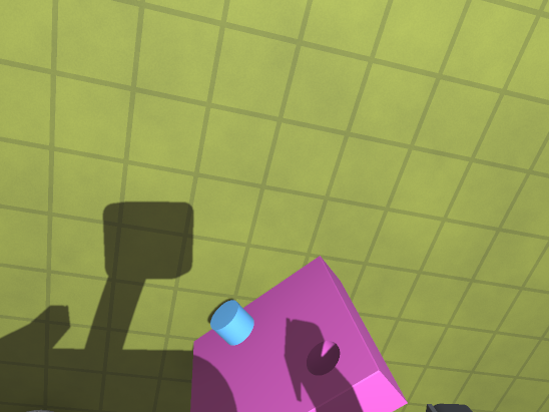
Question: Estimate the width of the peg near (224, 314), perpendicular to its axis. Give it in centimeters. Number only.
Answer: 2.2

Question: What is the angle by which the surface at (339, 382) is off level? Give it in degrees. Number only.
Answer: 90

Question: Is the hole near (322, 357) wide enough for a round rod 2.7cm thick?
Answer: no

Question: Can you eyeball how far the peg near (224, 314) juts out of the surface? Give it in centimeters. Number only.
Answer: 1.6

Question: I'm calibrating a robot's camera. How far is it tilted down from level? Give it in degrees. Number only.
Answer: 66

